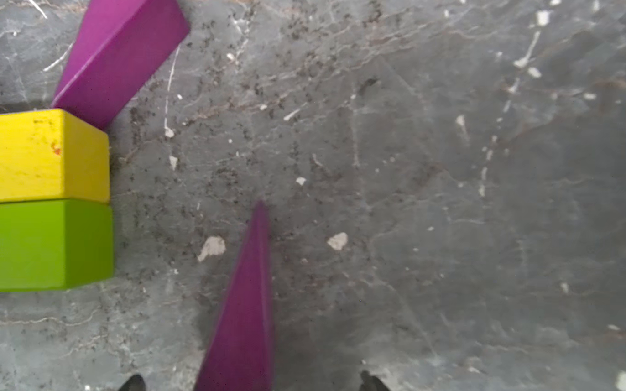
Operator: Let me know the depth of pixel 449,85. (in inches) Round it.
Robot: 5 inches
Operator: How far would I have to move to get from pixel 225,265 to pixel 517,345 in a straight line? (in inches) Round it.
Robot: 5 inches
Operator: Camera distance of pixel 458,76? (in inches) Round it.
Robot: 5 inches
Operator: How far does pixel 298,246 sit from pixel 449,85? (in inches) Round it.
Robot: 3 inches
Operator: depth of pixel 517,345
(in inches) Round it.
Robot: 5 inches
